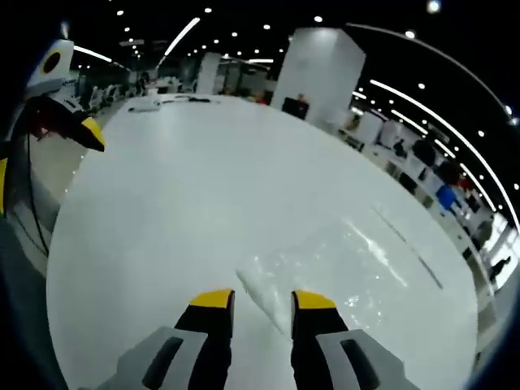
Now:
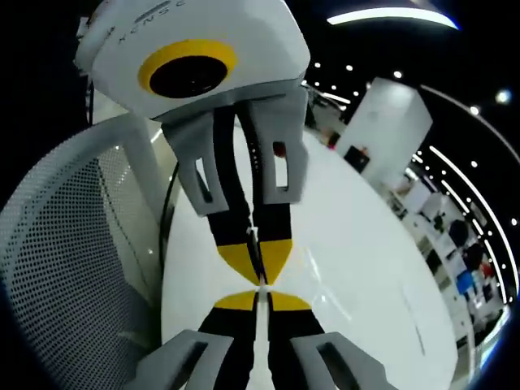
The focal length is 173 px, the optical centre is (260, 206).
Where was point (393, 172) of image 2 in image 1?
[337, 111]
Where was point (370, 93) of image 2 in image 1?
[293, 45]
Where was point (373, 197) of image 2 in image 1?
[317, 133]
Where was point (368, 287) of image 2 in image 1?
[330, 224]
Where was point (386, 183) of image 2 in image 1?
[333, 123]
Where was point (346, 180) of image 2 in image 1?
[279, 124]
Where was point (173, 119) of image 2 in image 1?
moved
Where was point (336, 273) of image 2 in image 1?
[267, 217]
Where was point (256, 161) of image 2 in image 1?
moved
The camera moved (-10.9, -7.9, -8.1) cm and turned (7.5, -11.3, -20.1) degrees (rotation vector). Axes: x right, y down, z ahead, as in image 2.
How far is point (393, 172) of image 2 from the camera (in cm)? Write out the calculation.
In image 1: (337, 111)
Lens distortion: too large to triangulate
Depth by eye ~ 193.9 cm
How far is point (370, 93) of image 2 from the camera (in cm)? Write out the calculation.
In image 1: (293, 45)
Lens distortion: too large to triangulate
Depth by eye ~ 182.9 cm
